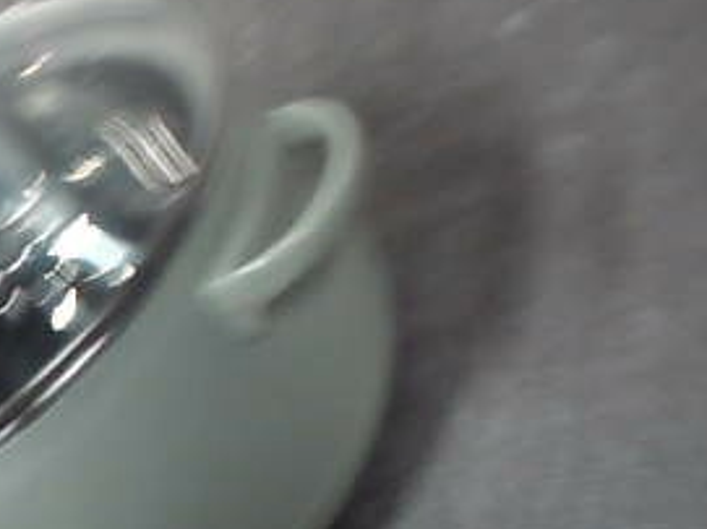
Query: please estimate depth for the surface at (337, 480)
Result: 36.9 cm
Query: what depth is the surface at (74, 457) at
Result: 30.1 cm
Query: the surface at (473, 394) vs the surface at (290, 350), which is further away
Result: The surface at (473, 394)
